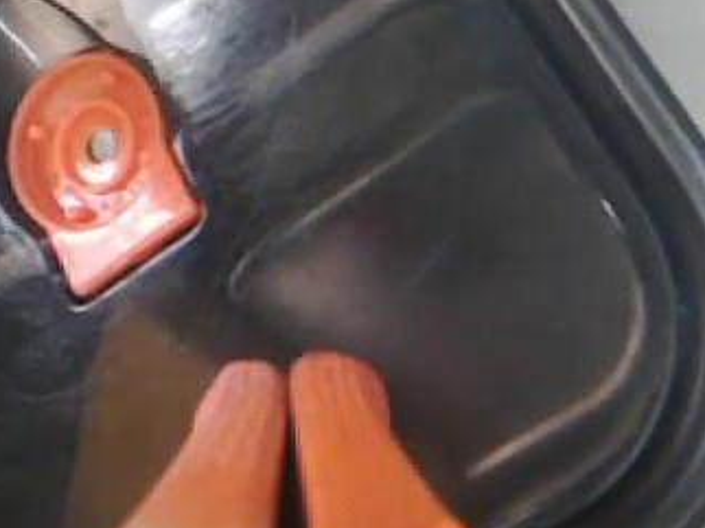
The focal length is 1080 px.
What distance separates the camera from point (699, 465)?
0.470 feet

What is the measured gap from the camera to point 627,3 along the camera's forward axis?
8.38 inches

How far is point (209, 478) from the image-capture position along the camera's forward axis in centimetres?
9.1

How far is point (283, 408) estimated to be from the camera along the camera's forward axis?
10.4cm
